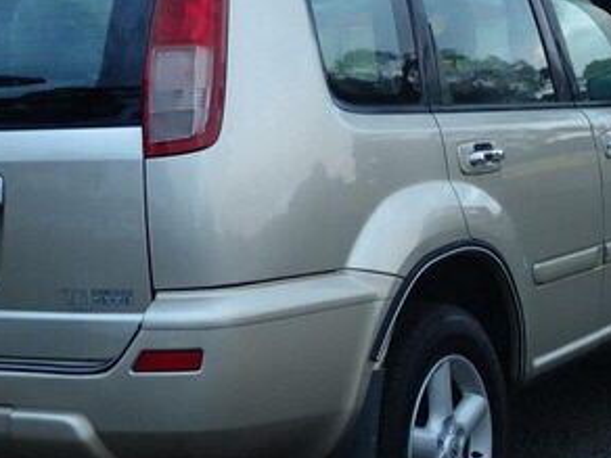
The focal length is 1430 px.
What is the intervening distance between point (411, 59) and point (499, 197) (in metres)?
0.48

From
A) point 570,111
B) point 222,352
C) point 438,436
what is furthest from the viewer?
point 570,111

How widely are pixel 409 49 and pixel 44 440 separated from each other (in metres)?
1.46

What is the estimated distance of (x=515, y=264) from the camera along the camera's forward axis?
4.03 metres

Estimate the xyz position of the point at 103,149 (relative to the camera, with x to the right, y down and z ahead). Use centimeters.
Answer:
(-44, -17, 312)

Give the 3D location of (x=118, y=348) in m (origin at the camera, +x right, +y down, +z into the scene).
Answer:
(-0.40, 0.26, 3.08)

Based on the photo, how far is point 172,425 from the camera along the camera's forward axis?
3074 millimetres

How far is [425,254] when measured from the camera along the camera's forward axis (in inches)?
141

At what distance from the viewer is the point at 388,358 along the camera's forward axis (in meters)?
3.51

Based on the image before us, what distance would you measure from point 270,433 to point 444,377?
716 millimetres

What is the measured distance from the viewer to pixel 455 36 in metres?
4.09

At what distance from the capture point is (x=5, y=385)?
316cm

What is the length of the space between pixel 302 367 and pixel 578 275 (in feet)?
5.04

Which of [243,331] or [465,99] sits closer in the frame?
[243,331]

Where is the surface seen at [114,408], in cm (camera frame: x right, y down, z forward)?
(-41, 39, 307)

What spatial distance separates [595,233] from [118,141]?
197cm

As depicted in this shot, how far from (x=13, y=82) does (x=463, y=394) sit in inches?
58.6

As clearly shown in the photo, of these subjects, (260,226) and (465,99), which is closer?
(260,226)

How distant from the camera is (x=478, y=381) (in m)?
3.91

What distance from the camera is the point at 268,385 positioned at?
3.14 meters

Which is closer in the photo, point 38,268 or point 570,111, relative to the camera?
point 38,268

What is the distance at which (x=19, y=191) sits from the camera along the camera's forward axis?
3.18 meters

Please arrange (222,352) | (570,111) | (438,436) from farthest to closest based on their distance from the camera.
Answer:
(570,111) > (438,436) > (222,352)
